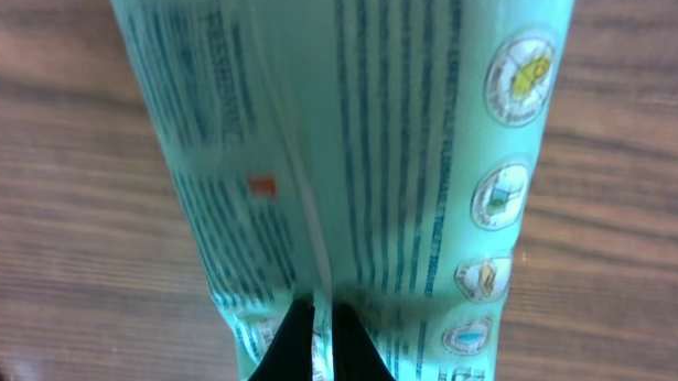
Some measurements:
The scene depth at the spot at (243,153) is 8.7cm.
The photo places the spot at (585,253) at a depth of 10.5cm.
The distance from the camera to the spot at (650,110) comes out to 8.9cm.
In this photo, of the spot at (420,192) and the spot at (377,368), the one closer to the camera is the spot at (377,368).
